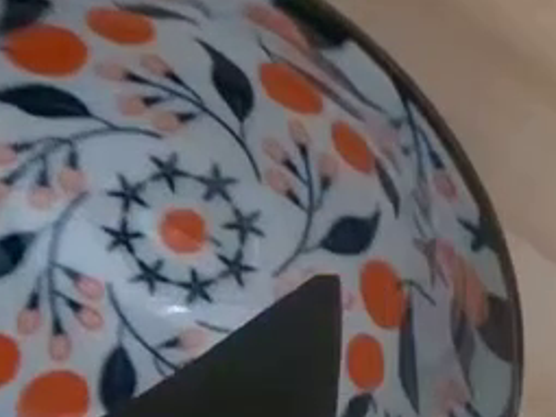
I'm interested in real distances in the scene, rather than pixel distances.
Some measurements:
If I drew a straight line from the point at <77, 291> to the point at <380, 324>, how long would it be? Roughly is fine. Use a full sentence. Measured point to point, the point at <77, 291> and the point at <380, 324> are 63 millimetres apart.
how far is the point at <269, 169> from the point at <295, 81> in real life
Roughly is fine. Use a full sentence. Measured point to point, the point at <295, 81> and the point at <269, 169> are 25 millimetres apart.
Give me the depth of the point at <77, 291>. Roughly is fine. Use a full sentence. The depth of the point at <77, 291> is 152 millimetres.
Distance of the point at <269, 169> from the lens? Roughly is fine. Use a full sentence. The point at <269, 169> has a depth from the camera of 135 millimetres.
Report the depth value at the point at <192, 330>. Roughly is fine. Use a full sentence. The distance from the camera to the point at <192, 330> is 152 millimetres.
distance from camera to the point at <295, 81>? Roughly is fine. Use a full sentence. The range from the camera to the point at <295, 81> is 113 millimetres.
